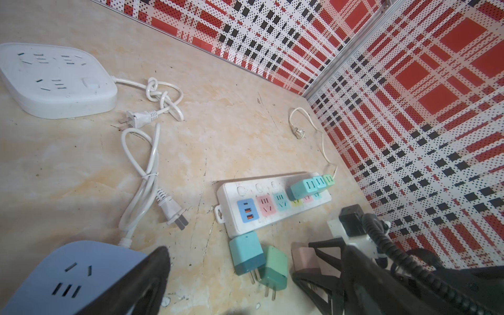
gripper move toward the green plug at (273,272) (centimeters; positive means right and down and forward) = +2.8, +16.8, +9.4
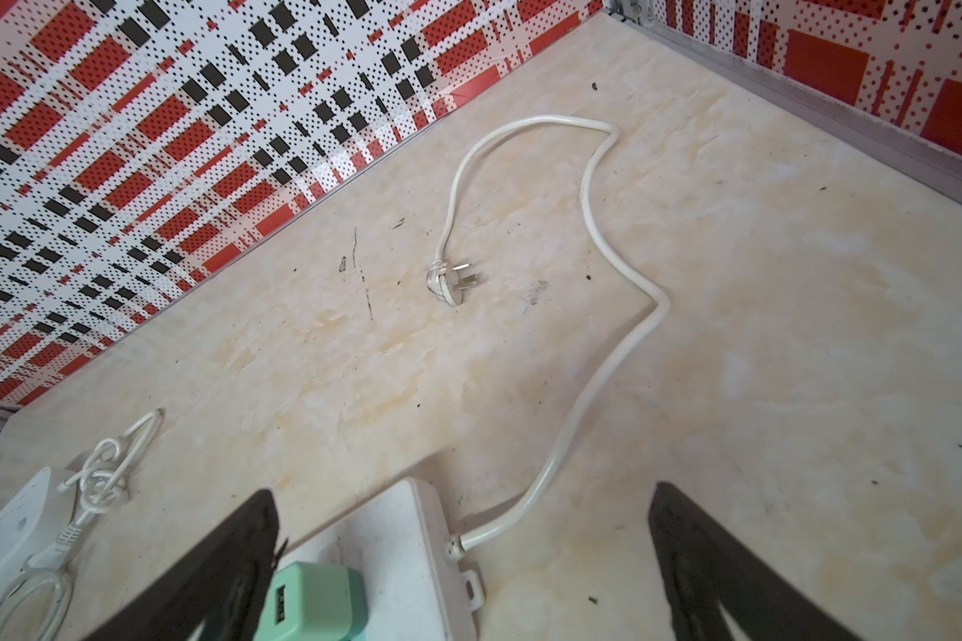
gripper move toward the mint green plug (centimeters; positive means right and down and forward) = -6.2, +9.4, +2.8
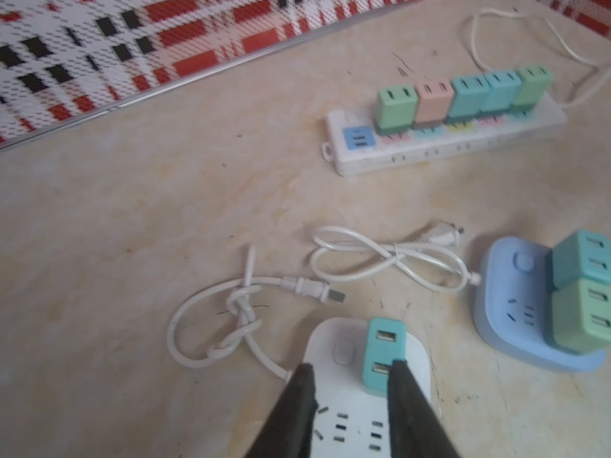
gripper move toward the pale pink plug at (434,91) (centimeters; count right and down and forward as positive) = +9.3, -5.7, +27.4
